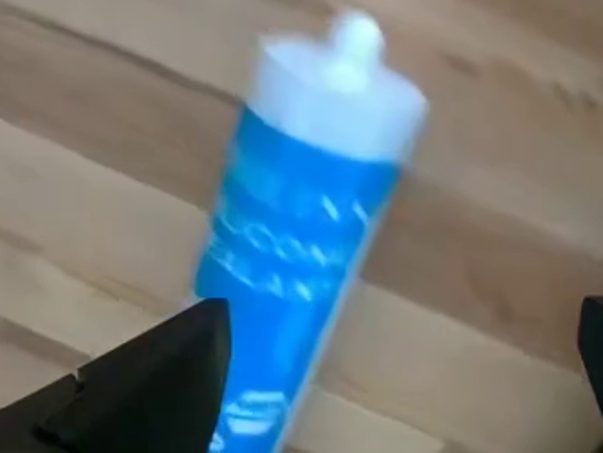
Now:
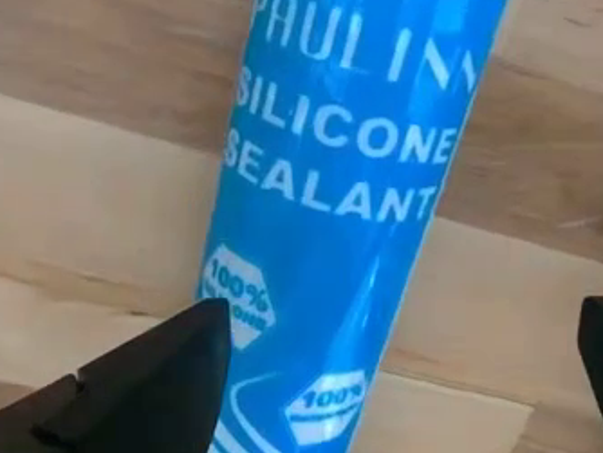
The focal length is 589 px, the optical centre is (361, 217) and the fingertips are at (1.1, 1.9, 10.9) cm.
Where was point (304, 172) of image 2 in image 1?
[239, 256]
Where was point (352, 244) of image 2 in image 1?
[275, 311]
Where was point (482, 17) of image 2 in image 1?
[375, 181]
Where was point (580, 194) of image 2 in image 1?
[485, 284]
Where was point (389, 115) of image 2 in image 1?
[299, 237]
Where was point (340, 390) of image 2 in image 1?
[263, 403]
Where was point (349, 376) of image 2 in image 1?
[271, 395]
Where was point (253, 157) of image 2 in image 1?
[216, 244]
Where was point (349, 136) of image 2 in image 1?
[271, 246]
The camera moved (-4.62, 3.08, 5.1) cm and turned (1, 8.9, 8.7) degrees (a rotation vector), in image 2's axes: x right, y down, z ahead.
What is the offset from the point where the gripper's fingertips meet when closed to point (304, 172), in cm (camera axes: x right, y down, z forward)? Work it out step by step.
In image 1: (239, 256)
Lens distortion: small
Corrected for the turn = (239, 256) rotated by (-1, -8.9, -8.7) degrees = (148, 294)
Shift in x = 148 - 304 = -156 px
Pixels from centre = 148 - 361 = -213 px
Depth = (focal length * move right - pixels from centre * move ahead) / shift = (589 * (-4.62) - (-213) * 5.1) / (-156) = (-2721.18 - (-1086.3)) / (-156) = -1634.88 / (-156) = 10.5 cm
Right of the camera = (x - centre x) * depth / focal length = (304 - 361) * 10.5 / 589 = -1.0 cm
Down from the camera = (y - centre y) * depth / focal length = (172 - 217) * 10.5 / 589 = -0.8 cm
From the fingertips = (right, down, depth) - fingertips = (-1.0, -0.8, 10.5) - (1.1, 1.9, 10.9) = (-2.1, -2.7, -0.4) cm
Between the fingers? no
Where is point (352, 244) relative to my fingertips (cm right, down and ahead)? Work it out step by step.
In image 1: (275, 311)
Lens distortion: small
Corrected for the turn = (275, 311) rotated by (-1, -8.9, -8.7) degrees = (195, 344)
Shift in x = 195 - 352 = -157 px
Pixels from centre = 195 - 361 = -166 px
Depth = (focal length * move right - pixels from centre * move ahead) / shift = (589 * (-4.62) - (-166) * 5.1) / (-157) = (-2721.18 - (-846.6)) / (-157) = -1874.58 / (-157) = 11.9 cm
Right of the camera = (x - centre x) * depth / focal length = (352 - 361) * 11.9 / 589 = -0.2 cm
Down from the camera = (y - centre y) * depth / focal length = (244 - 217) * 11.9 / 589 = 0.5 cm
From the fingertips = (right, down, depth) - fingertips = (-0.2, 0.5, 11.9) - (1.1, 1.9, 10.9) = (-1.3, -1.4, 1.0) cm
Between the fingers? maybe
